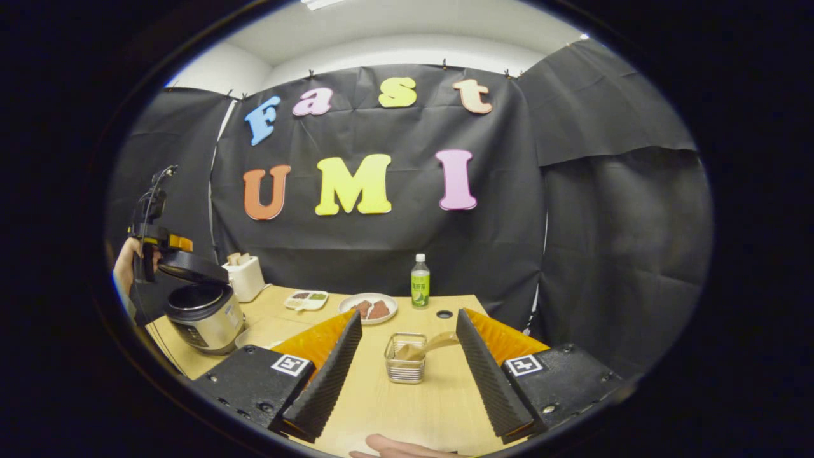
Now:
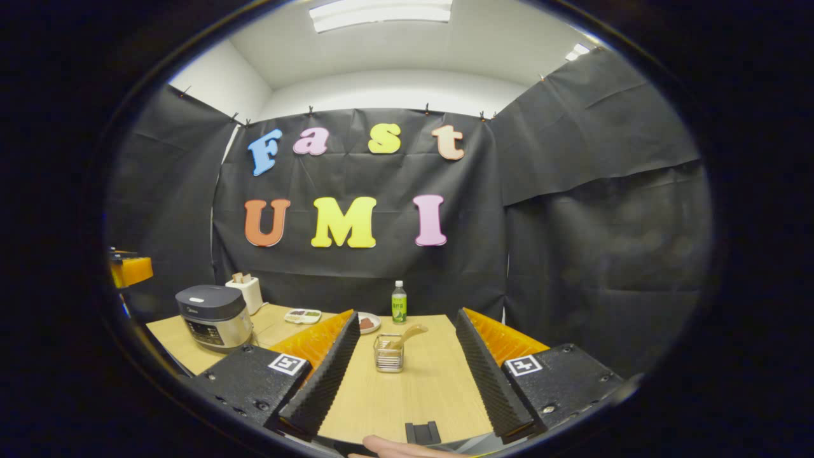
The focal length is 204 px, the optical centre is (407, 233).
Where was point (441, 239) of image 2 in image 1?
[470, 202]
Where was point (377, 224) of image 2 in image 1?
[392, 185]
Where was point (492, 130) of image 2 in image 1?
[520, 88]
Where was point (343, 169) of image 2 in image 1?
[350, 126]
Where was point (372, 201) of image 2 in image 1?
[386, 158]
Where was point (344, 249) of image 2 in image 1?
[354, 215]
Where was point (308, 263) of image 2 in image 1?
[313, 234]
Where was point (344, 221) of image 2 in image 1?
[354, 183]
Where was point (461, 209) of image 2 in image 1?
[492, 169]
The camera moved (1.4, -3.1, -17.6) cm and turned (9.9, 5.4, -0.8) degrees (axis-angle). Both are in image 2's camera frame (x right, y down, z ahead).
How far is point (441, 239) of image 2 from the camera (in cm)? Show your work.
Same point in image 1: (470, 202)
Lens distortion: small
With the camera's turn undone = (470, 202) rotated by (-9.9, -5.4, 0.8) degrees = (449, 239)
Disparity in x = 449 - 441 = 8 px, too small to triangulate
Depth by eye ≈ 106.5 cm
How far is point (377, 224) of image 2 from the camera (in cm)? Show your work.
Same point in image 1: (392, 185)
Lens distortion: small
With the camera's turn undone = (392, 185) rotated by (-9.9, -5.4, 0.8) degrees = (373, 220)
Disparity in x = 373 - 377 = -4 px, too small to triangulate
Depth by eye ≈ 107.9 cm
